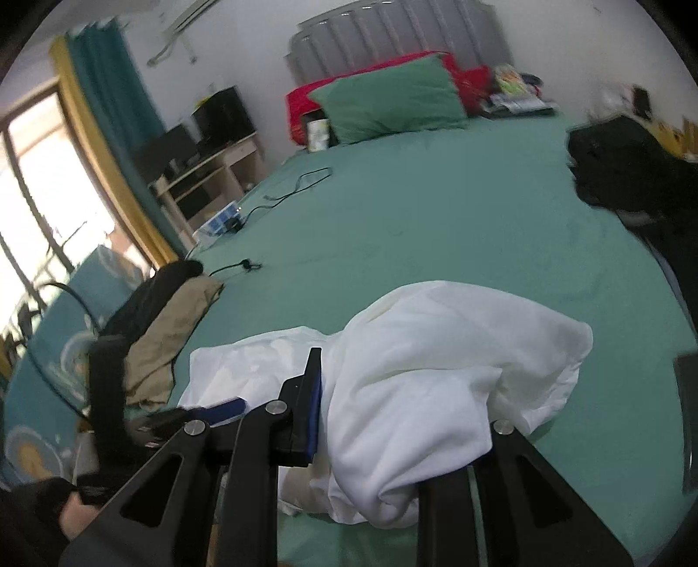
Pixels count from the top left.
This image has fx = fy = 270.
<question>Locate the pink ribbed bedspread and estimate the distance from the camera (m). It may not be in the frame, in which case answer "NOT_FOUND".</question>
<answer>NOT_FOUND</answer>
<question>Is the point at [299, 82] or the green pillow the nearer one? It may not be in the frame, in which case answer "NOT_FOUND".</question>
<answer>The closer one is the green pillow.</answer>
<question>At which pixel can you see a bed, and how far away, in m? It may not be in the frame, in which case answer "NOT_FOUND".</question>
<answer>[436, 209], 0.466 meters</answer>
<question>Checking: how far is the white garment at [436, 362] from my camera right now? It may not be in the frame, in which case answer "NOT_FOUND".</question>
<answer>Estimated at 0.086 meters.</answer>
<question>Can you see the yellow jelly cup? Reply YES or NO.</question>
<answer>NO</answer>
<question>Locate a tan garment and estimate the distance from the camera (m). It may not be in the frame, in which case answer "NOT_FOUND".</question>
<answer>[174, 331], 0.427 meters</answer>
<question>For this image, determine the depth of the point at [515, 211].</question>
<answer>0.380 meters, roughly.</answer>
<question>What depth does the camera see the point at [495, 107] at?</question>
<answer>I'd estimate 0.859 meters.</answer>
